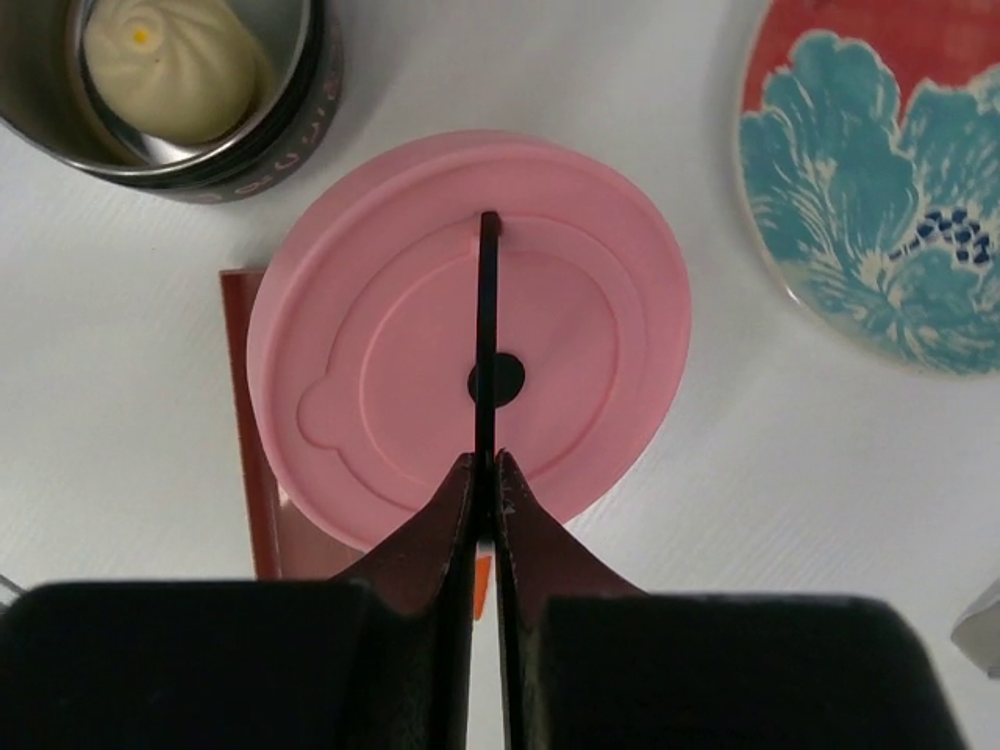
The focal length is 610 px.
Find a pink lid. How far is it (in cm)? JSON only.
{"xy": [363, 324], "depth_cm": 14.3}
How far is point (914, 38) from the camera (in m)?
0.26
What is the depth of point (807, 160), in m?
0.26
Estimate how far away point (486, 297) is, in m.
0.14
